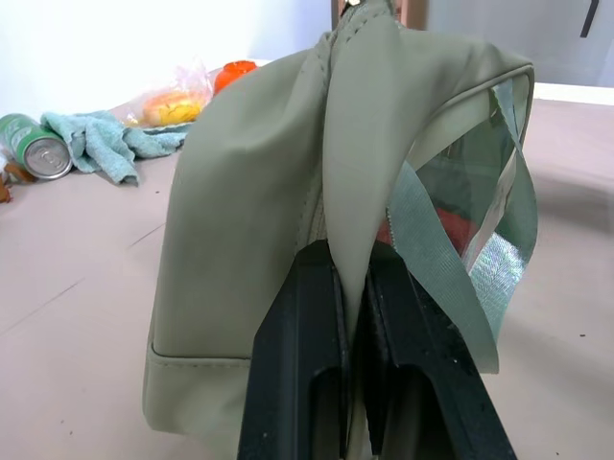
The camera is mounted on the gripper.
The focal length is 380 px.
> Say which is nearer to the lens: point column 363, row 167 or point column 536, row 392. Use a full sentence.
Comparing point column 363, row 167 and point column 536, row 392, the smaller distance from the camera belongs to point column 363, row 167.
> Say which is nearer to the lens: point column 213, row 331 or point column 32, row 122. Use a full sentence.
Comparing point column 213, row 331 and point column 32, row 122, the smaller distance from the camera belongs to point column 213, row 331.
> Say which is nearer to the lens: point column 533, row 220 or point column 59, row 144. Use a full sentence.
Comparing point column 533, row 220 and point column 59, row 144, the smaller distance from the camera belongs to point column 533, row 220.
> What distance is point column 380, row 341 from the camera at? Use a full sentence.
In camera coordinates, point column 380, row 341 has a depth of 62 mm.
